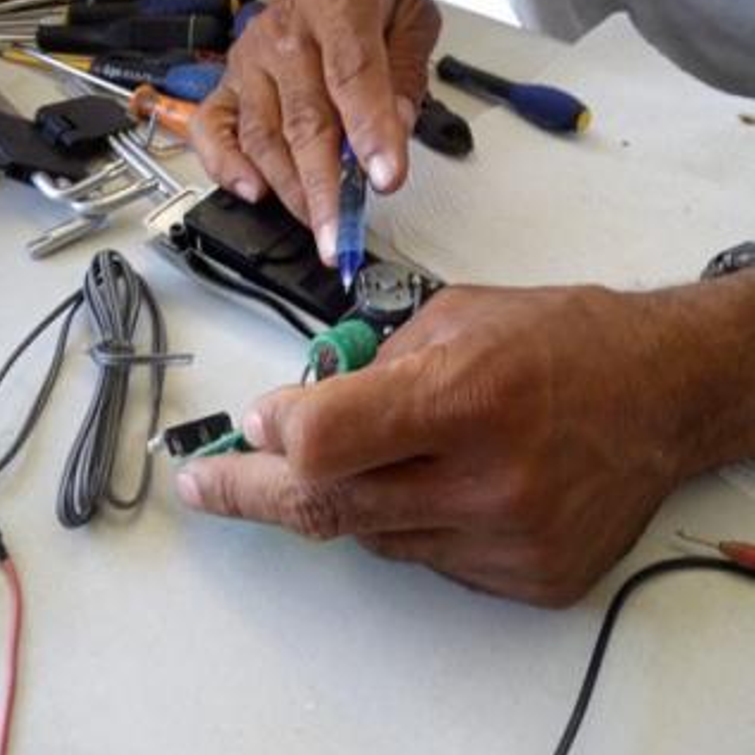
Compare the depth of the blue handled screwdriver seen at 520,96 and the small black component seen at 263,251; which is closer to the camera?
The small black component.
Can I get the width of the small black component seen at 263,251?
34 mm.
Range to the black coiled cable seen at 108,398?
548 mm.
